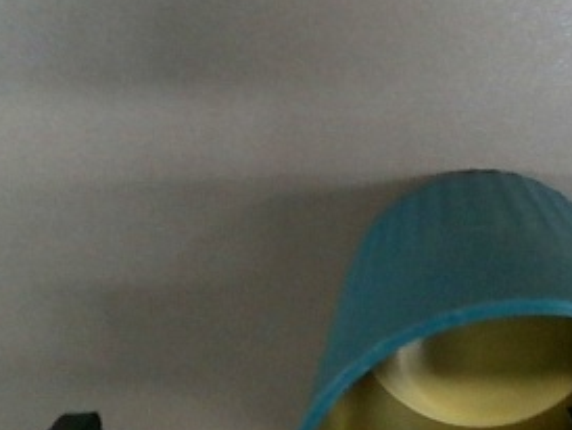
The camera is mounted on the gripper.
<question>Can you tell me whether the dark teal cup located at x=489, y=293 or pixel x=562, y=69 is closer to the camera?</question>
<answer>Going with the dark teal cup located at x=489, y=293.</answer>
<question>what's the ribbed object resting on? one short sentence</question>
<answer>It's resting on a plain grey surface.</answer>
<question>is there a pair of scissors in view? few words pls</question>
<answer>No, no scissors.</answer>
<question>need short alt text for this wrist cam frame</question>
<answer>Teal cup with yellowish inside on grey surface</answer>
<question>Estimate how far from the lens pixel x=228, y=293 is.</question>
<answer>I'd say 22.8 centimeters.</answer>
